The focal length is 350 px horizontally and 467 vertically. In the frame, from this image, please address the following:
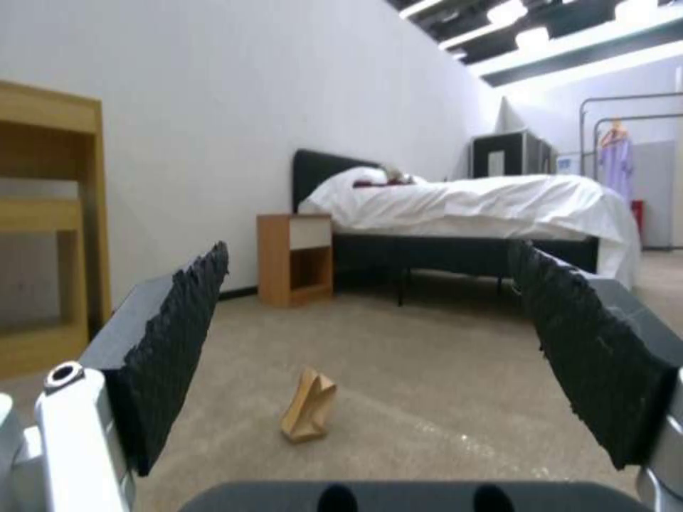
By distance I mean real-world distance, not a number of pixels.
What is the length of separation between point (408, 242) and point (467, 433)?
1.292m

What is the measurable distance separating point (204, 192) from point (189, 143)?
0.803 ft

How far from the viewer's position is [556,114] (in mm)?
5487

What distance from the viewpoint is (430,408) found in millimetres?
1009

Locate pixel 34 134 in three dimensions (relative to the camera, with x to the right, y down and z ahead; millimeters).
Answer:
(-1252, -360, 1413)

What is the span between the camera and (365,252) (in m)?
2.343

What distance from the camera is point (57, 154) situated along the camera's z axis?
153.7 centimetres

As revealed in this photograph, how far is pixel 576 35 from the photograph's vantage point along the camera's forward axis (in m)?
6.526

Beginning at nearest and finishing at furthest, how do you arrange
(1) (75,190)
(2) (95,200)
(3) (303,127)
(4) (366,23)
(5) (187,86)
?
(2) (95,200), (1) (75,190), (5) (187,86), (3) (303,127), (4) (366,23)

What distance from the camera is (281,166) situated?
269.8 cm

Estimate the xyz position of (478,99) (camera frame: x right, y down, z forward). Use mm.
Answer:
(2070, -1748, 5247)

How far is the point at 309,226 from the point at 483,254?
3.453 ft

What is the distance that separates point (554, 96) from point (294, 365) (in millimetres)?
5915

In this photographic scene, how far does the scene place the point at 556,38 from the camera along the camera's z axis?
22.337 ft

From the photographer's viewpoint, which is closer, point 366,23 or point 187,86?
point 187,86

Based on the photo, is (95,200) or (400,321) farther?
(400,321)

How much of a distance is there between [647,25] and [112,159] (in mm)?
7962

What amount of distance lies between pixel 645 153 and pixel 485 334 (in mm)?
4871

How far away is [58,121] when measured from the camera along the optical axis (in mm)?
1365

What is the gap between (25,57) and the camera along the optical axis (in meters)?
1.623

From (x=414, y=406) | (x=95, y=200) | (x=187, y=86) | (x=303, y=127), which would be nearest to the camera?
(x=414, y=406)

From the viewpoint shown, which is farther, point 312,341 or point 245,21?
point 245,21

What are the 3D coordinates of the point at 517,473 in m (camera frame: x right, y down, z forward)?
(0.379, 0.358, 0.741)
